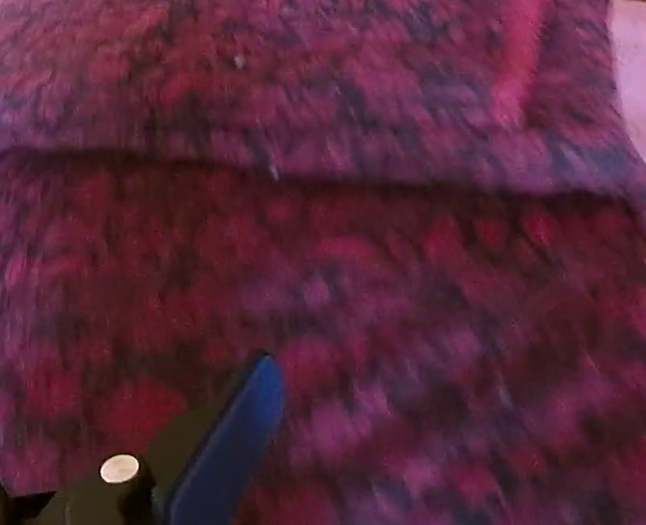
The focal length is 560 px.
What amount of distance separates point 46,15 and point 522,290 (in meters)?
0.297

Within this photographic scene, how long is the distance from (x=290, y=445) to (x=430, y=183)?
0.095 metres

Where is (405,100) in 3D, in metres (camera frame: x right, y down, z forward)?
(0.027, -0.055, 0.182)

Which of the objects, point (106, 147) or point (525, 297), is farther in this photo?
point (106, 147)

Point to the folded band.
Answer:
(312,78)

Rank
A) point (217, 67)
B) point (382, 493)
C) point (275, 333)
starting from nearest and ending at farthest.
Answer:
point (382, 493) → point (275, 333) → point (217, 67)

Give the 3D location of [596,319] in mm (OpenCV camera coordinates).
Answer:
(75, 17, 141)

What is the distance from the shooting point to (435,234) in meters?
0.170

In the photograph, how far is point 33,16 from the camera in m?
0.281

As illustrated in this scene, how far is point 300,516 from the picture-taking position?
0.131 meters

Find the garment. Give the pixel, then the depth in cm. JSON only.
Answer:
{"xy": [292, 293], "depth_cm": 16.9}

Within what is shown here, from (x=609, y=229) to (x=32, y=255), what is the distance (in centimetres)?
21.3

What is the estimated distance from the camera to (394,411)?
142 millimetres

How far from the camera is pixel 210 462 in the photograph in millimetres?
86

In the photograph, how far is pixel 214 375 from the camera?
15.8cm

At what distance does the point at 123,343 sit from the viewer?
17.0cm

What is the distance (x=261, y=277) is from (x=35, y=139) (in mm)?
144

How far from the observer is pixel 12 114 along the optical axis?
0.769 feet

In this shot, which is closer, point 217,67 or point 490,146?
point 490,146
